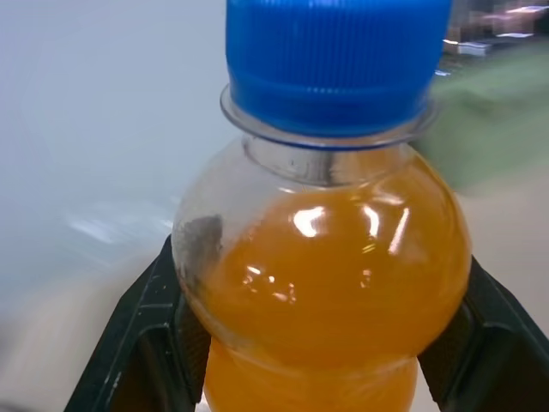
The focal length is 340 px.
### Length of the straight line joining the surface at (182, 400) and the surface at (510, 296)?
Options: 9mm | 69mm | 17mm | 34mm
69mm

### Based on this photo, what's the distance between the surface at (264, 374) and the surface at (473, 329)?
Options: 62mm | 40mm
40mm

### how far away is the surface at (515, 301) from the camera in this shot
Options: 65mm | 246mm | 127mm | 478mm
65mm

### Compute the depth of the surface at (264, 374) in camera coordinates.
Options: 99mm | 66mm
66mm

